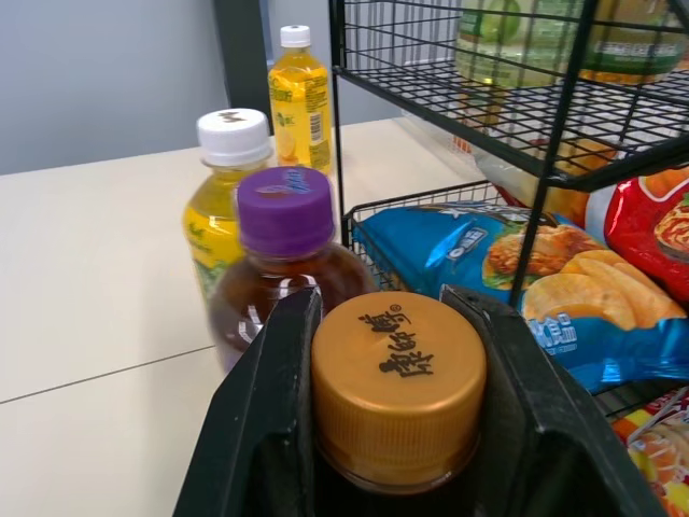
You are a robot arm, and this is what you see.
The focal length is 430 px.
Pick the farther one: the gold cap at pixel (399, 376) or the spot at pixel (244, 234).
Answer:
the spot at pixel (244, 234)
Range to the spot at pixel (376, 411)? A rough figure will do.
Answer:
60 mm
Need to know if the spot at pixel (636, 256) is further from the camera than the spot at pixel (643, 451). (yes/no)
Answer:
yes
